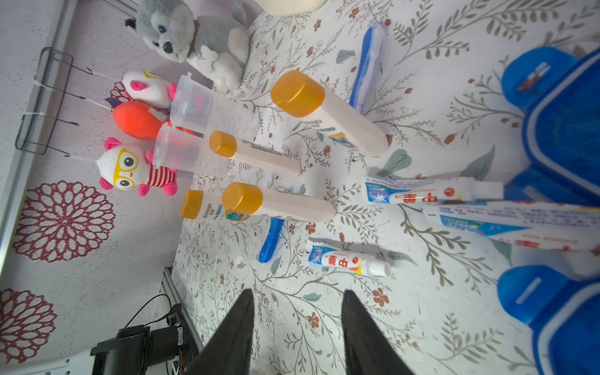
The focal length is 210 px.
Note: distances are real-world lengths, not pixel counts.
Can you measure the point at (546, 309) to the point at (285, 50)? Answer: Roughly 43.9 centimetres in a straight line.
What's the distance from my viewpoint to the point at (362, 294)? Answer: Roughly 20.2 centimetres from the viewpoint.
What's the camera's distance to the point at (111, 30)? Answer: Maybe 61.0 centimetres.
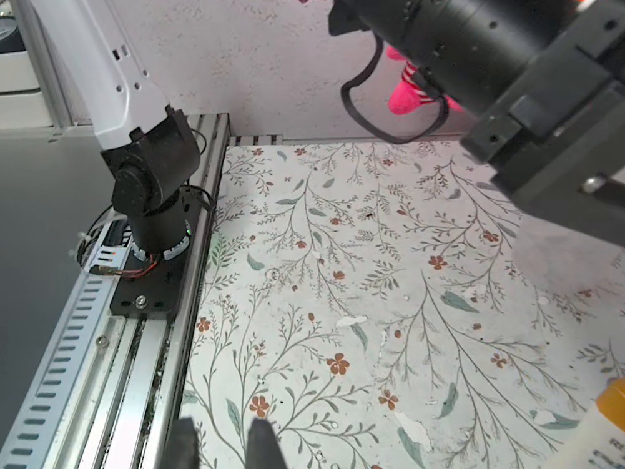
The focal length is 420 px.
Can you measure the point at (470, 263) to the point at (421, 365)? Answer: Roughly 13.8 centimetres in a straight line.
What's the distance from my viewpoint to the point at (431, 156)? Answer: Roughly 63.3 centimetres from the viewpoint.
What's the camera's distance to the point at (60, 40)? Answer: Maybe 30.5 centimetres.
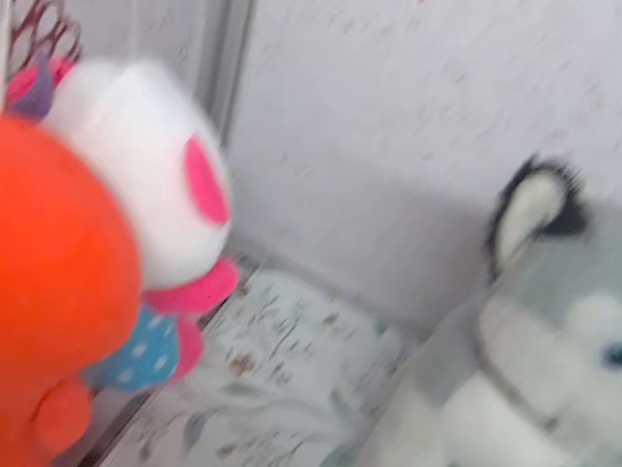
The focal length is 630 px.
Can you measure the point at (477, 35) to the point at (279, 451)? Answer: Roughly 27.8 centimetres in a straight line.
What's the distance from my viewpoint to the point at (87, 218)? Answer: Roughly 23.6 centimetres from the viewpoint.
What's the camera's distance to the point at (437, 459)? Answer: Maybe 32.9 centimetres.
